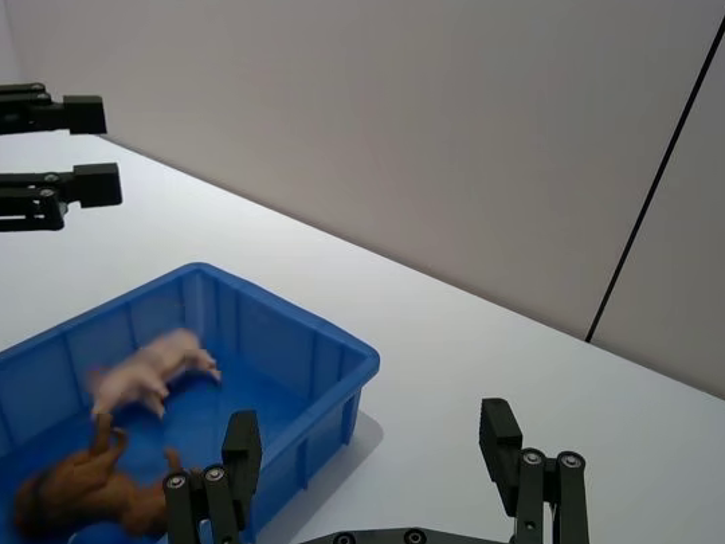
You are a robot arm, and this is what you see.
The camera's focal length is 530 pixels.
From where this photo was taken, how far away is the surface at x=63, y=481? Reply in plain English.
The surface at x=63, y=481 appears at a camera distance of 0.292 m.
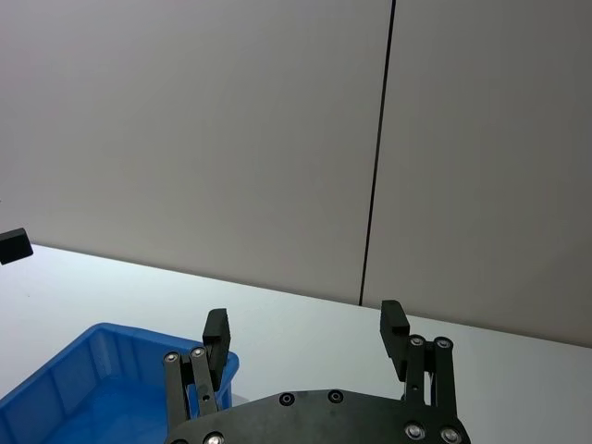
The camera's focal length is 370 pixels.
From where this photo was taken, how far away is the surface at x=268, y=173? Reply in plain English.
The surface at x=268, y=173 appears at a camera distance of 0.540 m.
